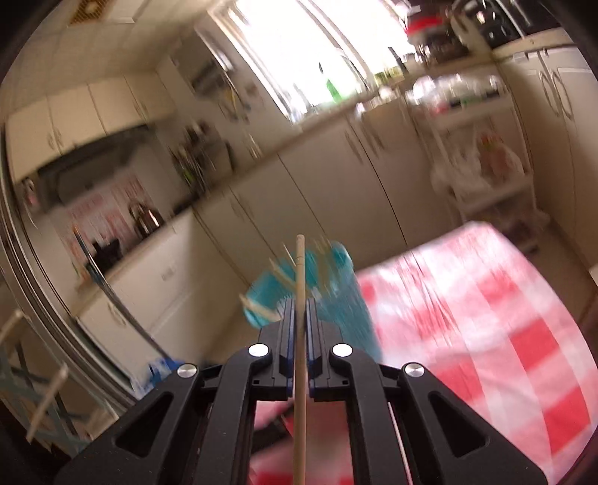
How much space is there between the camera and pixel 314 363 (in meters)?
0.08

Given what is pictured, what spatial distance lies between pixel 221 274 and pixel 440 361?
1.46 m

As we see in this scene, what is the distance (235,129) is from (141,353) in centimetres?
164.1

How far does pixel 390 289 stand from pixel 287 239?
0.95 m

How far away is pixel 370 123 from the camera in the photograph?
2.290ft

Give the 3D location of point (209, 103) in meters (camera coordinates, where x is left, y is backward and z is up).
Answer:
(0.735, -1.469, 1.178)

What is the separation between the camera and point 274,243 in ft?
4.42

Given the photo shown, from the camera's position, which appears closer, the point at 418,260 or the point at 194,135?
the point at 418,260

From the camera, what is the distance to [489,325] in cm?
20.5

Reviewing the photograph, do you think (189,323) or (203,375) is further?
(189,323)

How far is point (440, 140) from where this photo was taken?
532mm

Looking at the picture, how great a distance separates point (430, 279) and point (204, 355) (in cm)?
130.4

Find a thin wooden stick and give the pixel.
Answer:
(299,335)

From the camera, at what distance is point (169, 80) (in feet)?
4.68

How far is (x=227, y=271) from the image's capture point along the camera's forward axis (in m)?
1.54

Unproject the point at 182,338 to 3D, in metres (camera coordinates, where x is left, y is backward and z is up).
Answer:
(0.671, -1.120, -0.508)

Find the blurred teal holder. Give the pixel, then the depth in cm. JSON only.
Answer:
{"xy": [336, 298], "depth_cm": 20.3}

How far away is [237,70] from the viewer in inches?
49.97

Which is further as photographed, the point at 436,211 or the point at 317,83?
the point at 317,83
